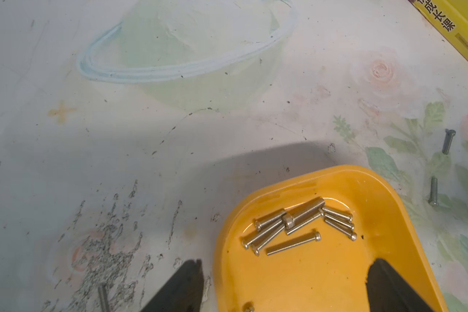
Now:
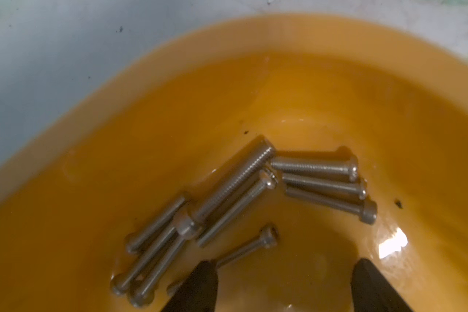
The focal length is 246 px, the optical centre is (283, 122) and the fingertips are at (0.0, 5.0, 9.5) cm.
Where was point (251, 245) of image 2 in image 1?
[310, 239]
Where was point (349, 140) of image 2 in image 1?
[348, 208]
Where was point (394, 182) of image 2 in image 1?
[363, 228]
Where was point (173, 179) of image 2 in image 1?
[282, 203]
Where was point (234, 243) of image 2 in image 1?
[299, 236]
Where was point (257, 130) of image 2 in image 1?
[319, 193]
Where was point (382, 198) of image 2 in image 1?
[358, 232]
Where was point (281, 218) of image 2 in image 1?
[320, 231]
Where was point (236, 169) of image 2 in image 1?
[309, 205]
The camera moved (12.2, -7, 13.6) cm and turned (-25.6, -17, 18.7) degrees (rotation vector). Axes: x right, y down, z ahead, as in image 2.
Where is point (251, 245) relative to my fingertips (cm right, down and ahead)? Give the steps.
In image 1: (310, 239)
Lens distortion: small
Without the rotation = (310, 239) rotated by (25.6, 17, -18.7) degrees = (402, 101)
Shift in x = 402 - 251 = 151 px
Pixels from centre = 402 - 283 = 119 px
Depth = (focal length · move right - pixels from centre · move ahead) / shift = (246 · 12.2 - 119 · 13.6) / 151 = (3001.2 - 1618.4) / 151 = 1382.8 / 151 = 9.2 cm
Right of the camera ≈ -1.2 cm
Down from the camera ≈ 4.2 cm
From the fingertips = (right, down, depth) - fingertips = (-1.2, 4.2, 9.2) - (0.0, 5.0, 9.5) = (-1.2, -0.8, -0.3) cm
Between the fingers? yes
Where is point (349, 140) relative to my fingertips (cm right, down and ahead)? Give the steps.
In image 1: (348, 208)
Lens distortion: small
Without the rotation = (348, 208) rotated by (25.6, 17, -18.7) degrees = (441, 59)
Shift in x = 441 - 349 = 92 px
Pixels from centre = 441 - 283 = 158 px
Depth = (focal length · move right - pixels from centre · move ahead) / shift = (246 · 12.2 - 158 · 13.6) / 92 = (3001.2 - 2148.8) / 92 = 852.4 / 92 = 9.3 cm
Right of the camera = (x - centre x) · depth / focal length = (349 - 283) · 9.3 / 246 = 2.5 cm
Down from the camera = (y - centre y) · depth / focal length = (140 - 122) · 9.3 / 246 = 0.7 cm
From the fingertips = (right, down, depth) - fingertips = (2.5, 0.7, 9.3) - (0.0, 5.0, 9.5) = (2.5, -4.3, -0.2) cm
Between the fingers? no
